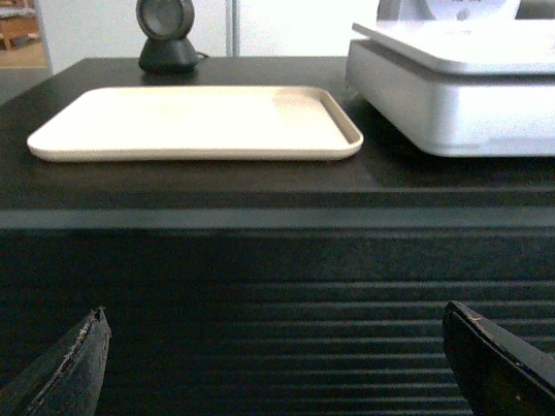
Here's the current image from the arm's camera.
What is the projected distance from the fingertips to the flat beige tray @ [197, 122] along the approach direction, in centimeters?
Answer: 37.1
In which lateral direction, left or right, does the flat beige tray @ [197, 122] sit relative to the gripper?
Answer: left
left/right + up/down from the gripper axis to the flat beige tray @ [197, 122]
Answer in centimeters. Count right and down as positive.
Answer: (-4.9, 6.8)
